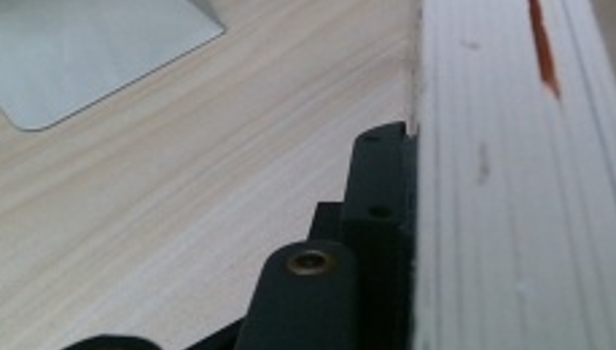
**Which is closer to where the photo was taken from, pixel column 264, row 149 or pixel column 566, row 84?**
Pixel column 566, row 84.

**Depth check: is pixel column 380, row 316 in front of pixel column 593, row 149 from the camera's point of view?**
No.

**Nearer to camera: pixel column 130, row 294, or pixel column 259, row 14?**
Pixel column 130, row 294.

